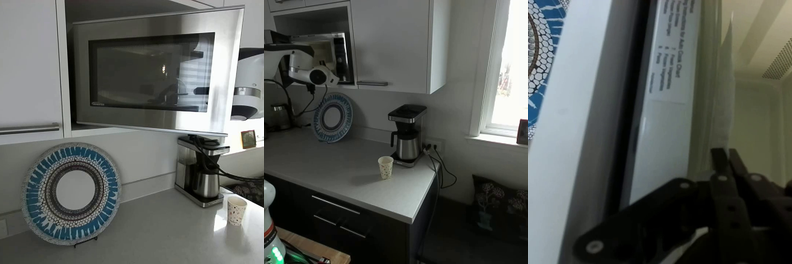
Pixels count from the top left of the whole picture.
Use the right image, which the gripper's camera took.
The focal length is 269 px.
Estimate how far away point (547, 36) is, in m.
0.509
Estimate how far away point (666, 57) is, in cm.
17.1
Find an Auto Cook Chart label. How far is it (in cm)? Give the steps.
Location: (675, 48)
Opposite edges: (652, 48), (696, 52)
Span in the image = sqrt((696 - 652)^2 + (52 - 48)^2) = 44 px
Actual span ≈ 2.9 cm
Distance from the camera = focal length * actual span / span in the image = 269 * 2.9 / 44 = 17.7 cm
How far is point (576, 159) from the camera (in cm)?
10.3
